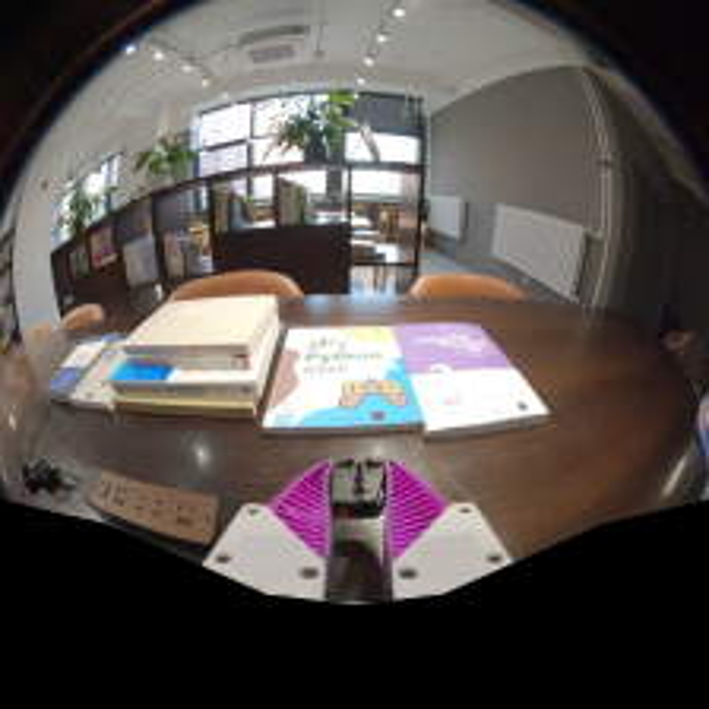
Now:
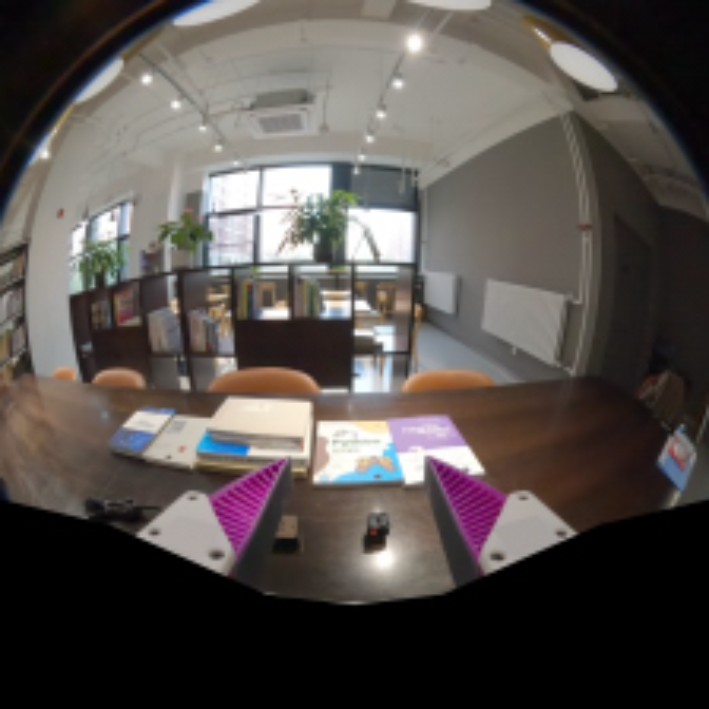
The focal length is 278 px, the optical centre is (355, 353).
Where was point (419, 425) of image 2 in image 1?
[440, 335]
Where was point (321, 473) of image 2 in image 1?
[279, 408]
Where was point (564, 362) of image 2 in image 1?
[582, 297]
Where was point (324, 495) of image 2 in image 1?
[281, 450]
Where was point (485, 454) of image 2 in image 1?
[541, 383]
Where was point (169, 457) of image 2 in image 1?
[90, 395]
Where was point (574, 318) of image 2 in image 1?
[593, 252]
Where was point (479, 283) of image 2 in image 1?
[489, 208]
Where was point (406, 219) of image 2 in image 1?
[409, 144]
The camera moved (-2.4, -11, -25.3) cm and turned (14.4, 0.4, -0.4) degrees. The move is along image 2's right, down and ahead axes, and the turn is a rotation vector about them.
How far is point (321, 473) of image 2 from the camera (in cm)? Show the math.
Match in image 1: (279, 408)
Lens distortion: too large to triangulate
Depth ≈ 56.2 cm
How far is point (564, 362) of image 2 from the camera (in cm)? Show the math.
Match in image 1: (582, 297)
Lens distortion: too large to triangulate
Depth ≈ 215.7 cm
